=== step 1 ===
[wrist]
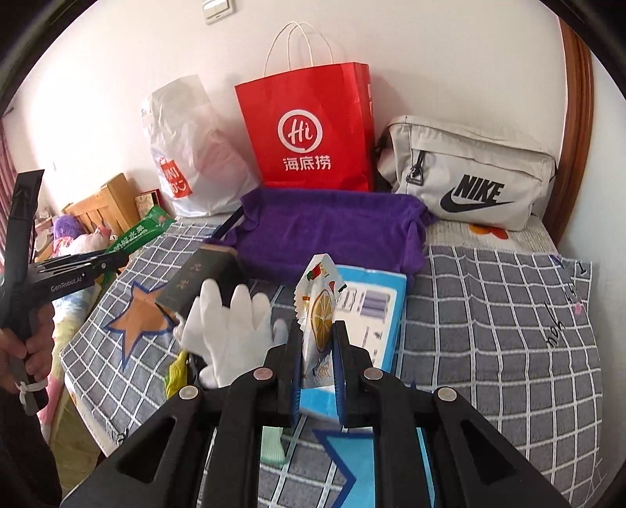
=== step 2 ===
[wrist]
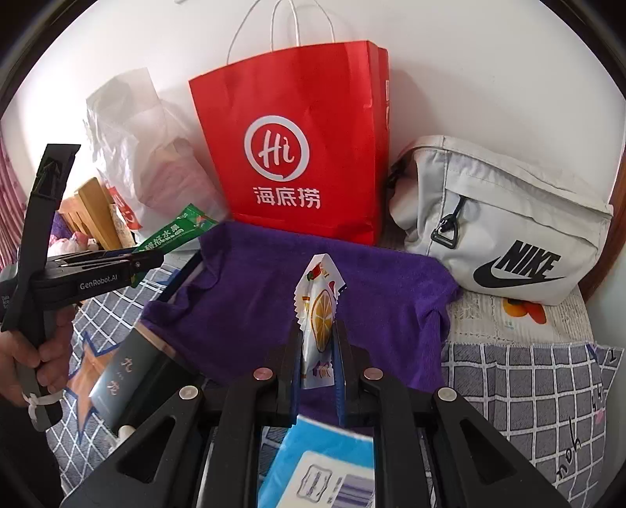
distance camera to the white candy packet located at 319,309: 0.111 m
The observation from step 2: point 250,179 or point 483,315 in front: point 483,315
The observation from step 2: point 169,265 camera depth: 0.364 m
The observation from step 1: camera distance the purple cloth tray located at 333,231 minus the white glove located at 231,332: 0.201 m
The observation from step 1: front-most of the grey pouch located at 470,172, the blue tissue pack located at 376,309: the blue tissue pack
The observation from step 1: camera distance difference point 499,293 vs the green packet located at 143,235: 0.052 m
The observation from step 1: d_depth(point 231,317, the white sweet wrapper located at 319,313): 0.105 m
